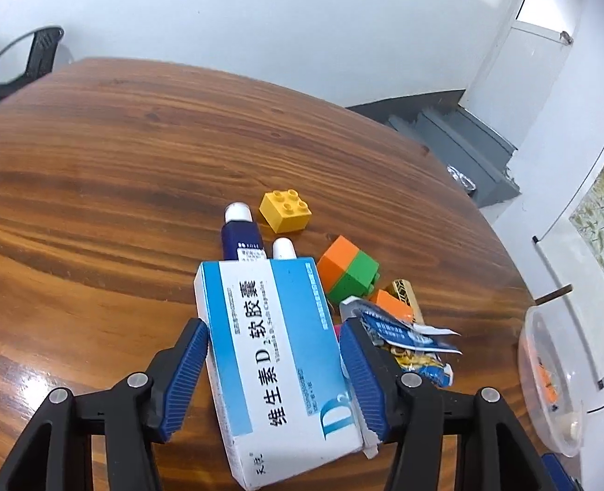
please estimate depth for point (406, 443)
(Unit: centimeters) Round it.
5 cm

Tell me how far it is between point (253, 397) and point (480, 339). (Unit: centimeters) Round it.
27 cm

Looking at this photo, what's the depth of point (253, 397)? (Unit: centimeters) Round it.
11 cm

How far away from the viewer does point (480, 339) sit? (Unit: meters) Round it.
0.26 m

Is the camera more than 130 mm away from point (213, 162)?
Yes

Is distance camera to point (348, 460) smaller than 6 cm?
No

